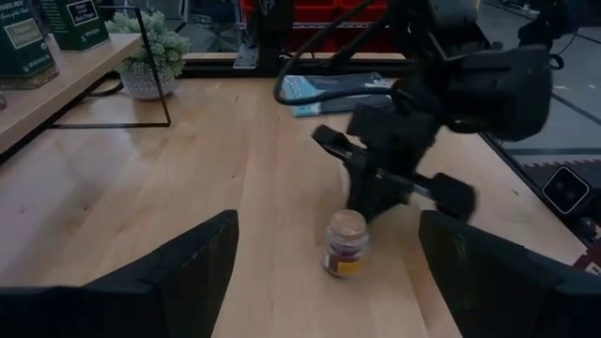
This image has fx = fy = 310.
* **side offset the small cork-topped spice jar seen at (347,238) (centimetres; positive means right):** 2.7
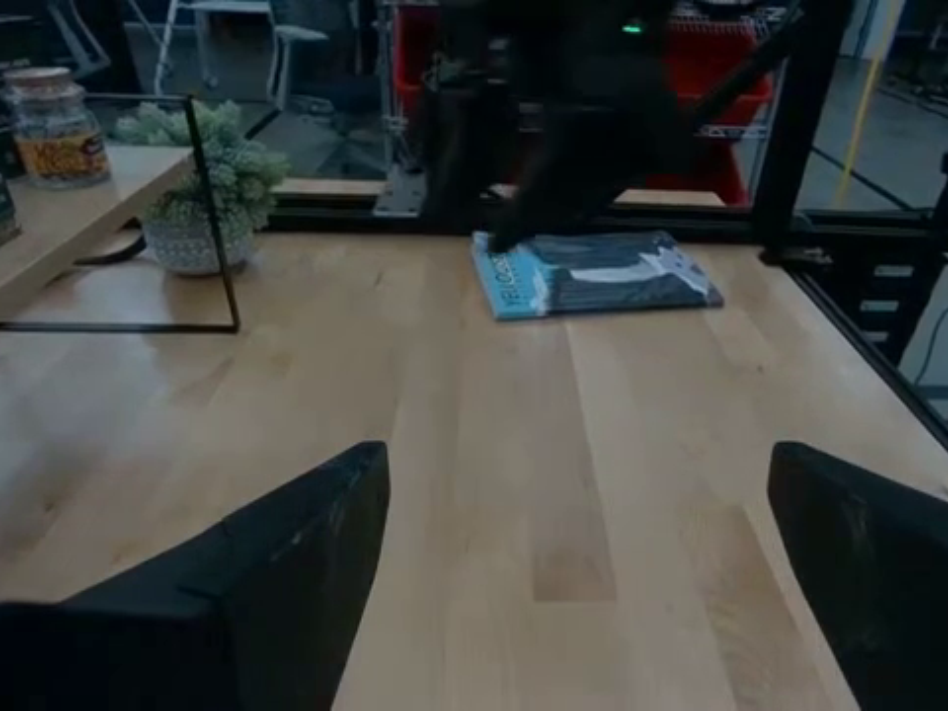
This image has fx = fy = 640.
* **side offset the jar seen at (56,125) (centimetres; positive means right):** -26.5
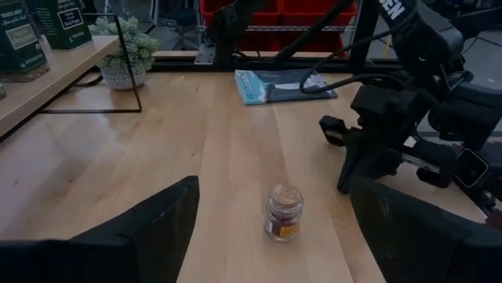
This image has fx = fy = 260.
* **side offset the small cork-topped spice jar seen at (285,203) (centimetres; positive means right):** 2.2
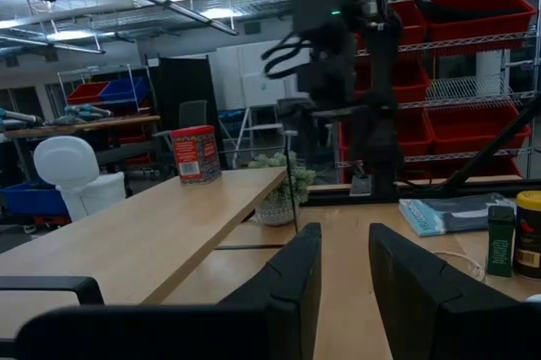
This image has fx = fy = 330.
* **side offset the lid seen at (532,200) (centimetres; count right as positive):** 24.8
